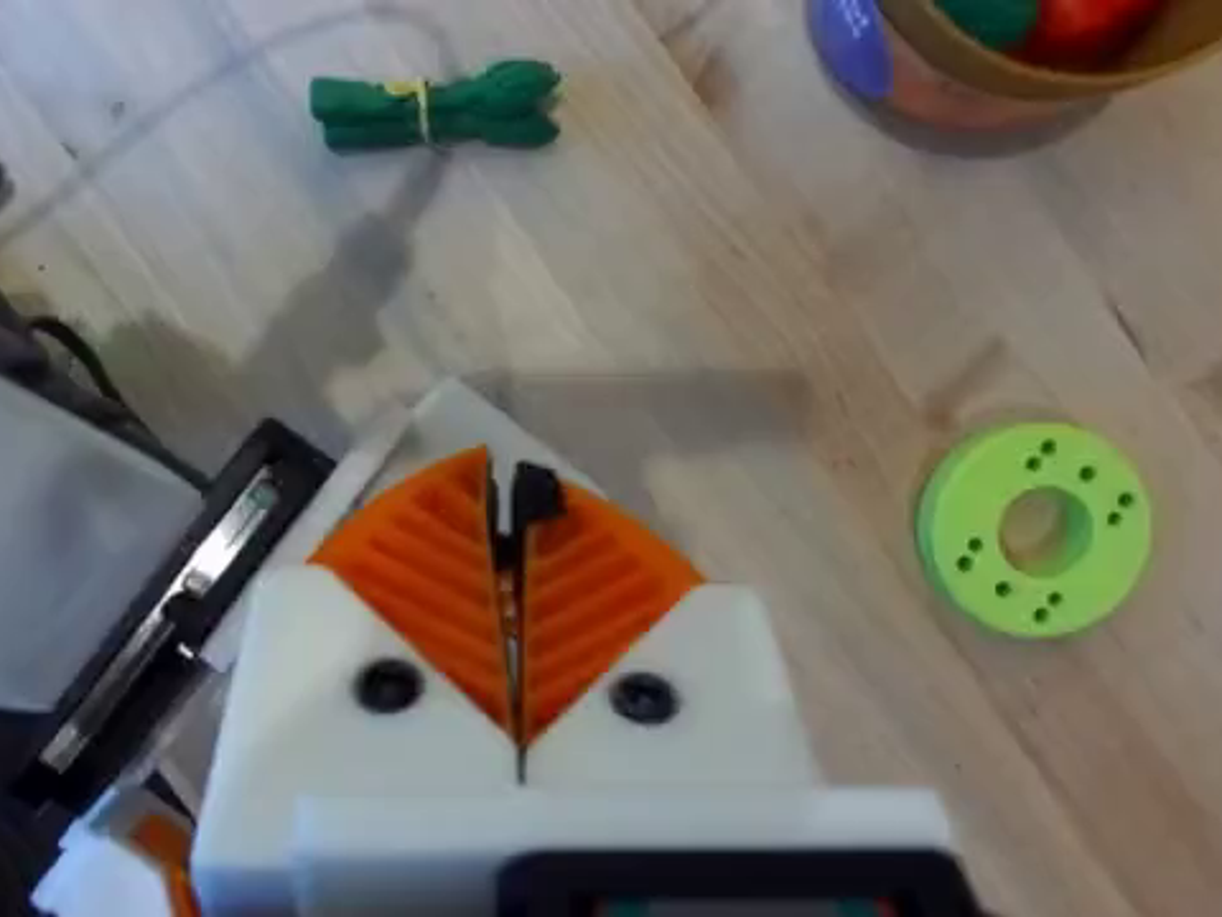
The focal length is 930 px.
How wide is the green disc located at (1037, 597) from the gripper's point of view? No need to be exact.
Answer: I'd estimate 9cm.
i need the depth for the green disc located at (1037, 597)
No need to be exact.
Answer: About 38cm from the camera.
